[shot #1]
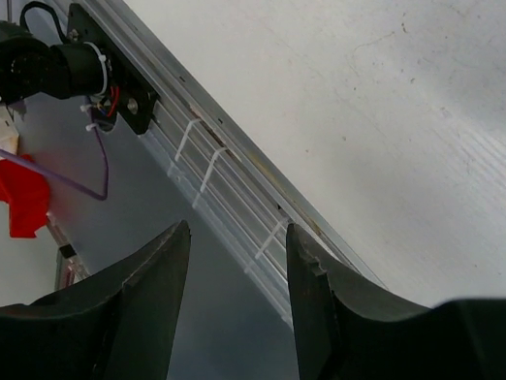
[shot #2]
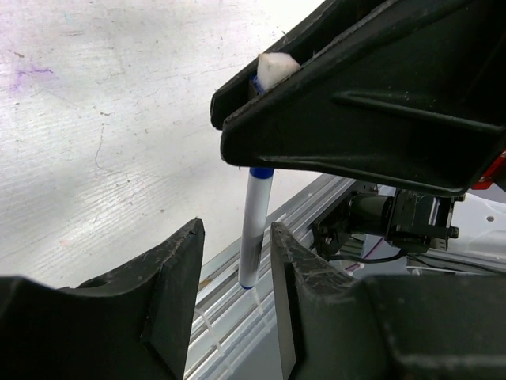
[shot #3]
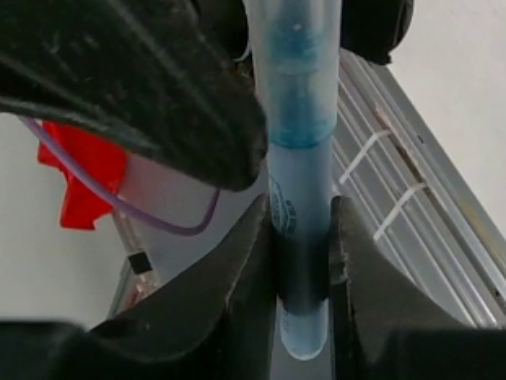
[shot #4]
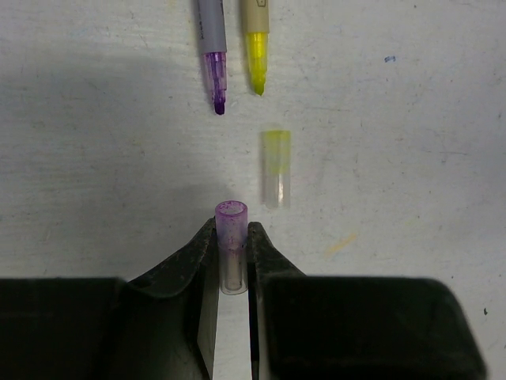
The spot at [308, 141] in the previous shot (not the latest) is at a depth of 0.098 m.
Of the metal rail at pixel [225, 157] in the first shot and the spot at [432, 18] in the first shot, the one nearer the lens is the spot at [432, 18] in the first shot.
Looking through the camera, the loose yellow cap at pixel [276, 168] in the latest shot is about 0.161 m away.
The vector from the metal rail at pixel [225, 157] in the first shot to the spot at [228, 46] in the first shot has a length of 0.113 m.
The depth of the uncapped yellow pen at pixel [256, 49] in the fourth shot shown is 0.133 m.
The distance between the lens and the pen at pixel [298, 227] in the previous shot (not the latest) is 0.117 m.
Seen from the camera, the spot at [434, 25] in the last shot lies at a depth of 0.164 m.
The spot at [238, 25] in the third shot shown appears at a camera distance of 0.512 m.
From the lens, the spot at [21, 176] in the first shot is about 0.778 m away.
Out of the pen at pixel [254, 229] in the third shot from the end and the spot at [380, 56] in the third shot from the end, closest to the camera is the spot at [380, 56] in the third shot from the end.
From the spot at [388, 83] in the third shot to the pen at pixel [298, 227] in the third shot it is 0.326 m.
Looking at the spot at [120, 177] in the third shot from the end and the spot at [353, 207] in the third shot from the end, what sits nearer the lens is the spot at [120, 177] in the third shot from the end.
